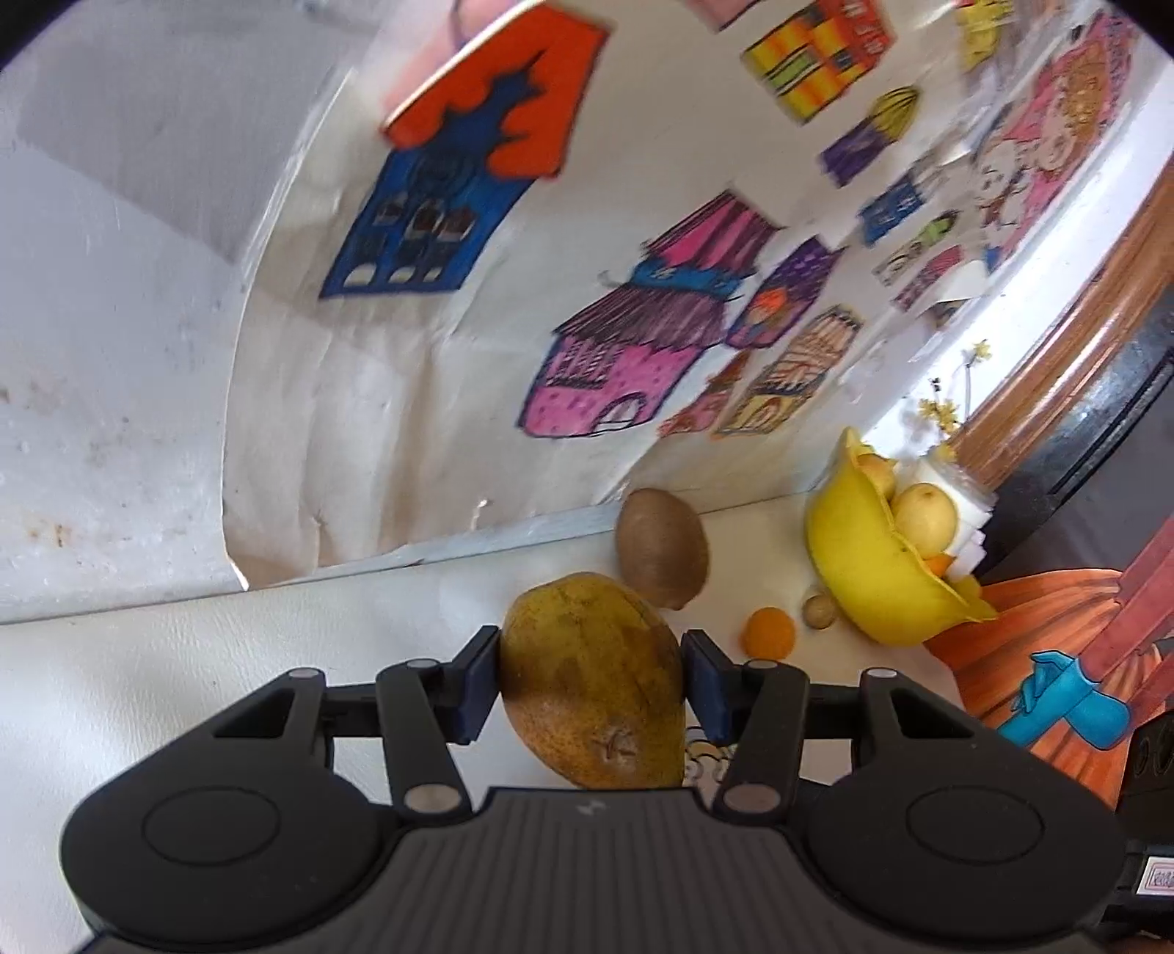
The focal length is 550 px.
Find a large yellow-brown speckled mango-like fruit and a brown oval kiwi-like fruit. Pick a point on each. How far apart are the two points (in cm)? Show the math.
Large yellow-brown speckled mango-like fruit: at (593, 693), depth ≈ 12.3 cm
Brown oval kiwi-like fruit: at (662, 544), depth ≈ 27.5 cm
Offset across the image ≈ 4.4 cm
Depth offset = 27.5 - 12.3 = 15.2 cm
Distance = sqrt(offset across the image^2 + depth offset^2) = sqrt(4.4^2 + 15.2^2) = 15.8 cm
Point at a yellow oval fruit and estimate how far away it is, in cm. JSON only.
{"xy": [923, 508], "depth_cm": 34.1}
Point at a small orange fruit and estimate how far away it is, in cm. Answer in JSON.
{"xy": [768, 634], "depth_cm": 31.3}
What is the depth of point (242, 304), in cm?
9.5
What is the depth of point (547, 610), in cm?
13.1
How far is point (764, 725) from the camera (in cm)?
8.0
